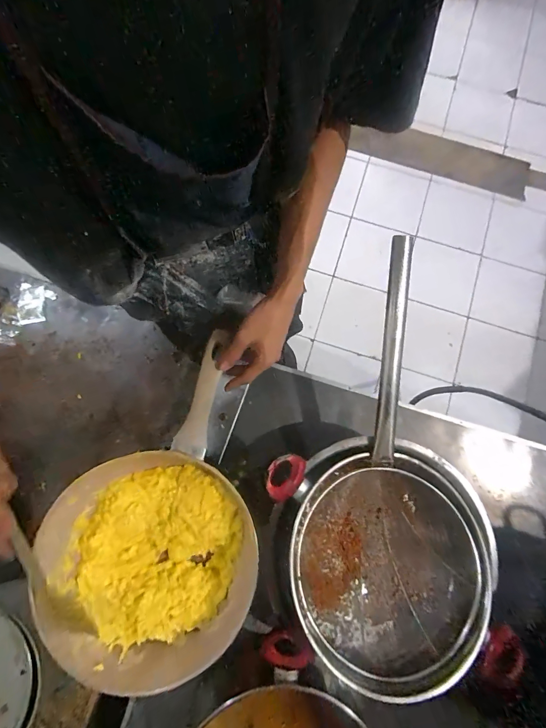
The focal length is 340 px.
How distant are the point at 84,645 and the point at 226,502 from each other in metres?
0.252

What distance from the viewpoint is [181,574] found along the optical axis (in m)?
0.506

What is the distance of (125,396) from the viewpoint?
2.323ft

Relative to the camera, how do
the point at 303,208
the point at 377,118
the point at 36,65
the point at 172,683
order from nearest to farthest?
1. the point at 36,65
2. the point at 377,118
3. the point at 303,208
4. the point at 172,683

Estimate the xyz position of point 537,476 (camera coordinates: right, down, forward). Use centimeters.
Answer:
(54.1, 23.0, 69.0)

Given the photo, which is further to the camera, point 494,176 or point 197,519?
point 494,176

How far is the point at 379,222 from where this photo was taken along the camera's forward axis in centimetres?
135.7

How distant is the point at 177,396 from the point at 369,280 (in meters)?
0.983

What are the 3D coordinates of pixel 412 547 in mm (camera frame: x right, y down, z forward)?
(245, 321, 592)

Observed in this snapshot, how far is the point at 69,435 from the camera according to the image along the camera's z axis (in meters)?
0.682

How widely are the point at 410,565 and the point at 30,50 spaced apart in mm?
798

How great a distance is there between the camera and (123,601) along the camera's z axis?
489 mm

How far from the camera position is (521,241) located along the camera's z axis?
4.585 ft

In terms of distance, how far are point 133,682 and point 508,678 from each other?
583mm

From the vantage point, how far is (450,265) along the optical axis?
4.601 feet

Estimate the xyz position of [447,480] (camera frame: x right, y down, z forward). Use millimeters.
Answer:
(294, 196, 572)

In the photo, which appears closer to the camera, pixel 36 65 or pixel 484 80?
pixel 36 65

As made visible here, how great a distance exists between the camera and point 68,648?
43.9 centimetres

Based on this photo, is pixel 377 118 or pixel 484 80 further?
pixel 484 80

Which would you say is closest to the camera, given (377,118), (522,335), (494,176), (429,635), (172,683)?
(377,118)

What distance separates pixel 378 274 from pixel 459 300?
0.351 metres

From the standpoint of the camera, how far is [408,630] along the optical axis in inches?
21.51

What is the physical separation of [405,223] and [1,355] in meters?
1.426
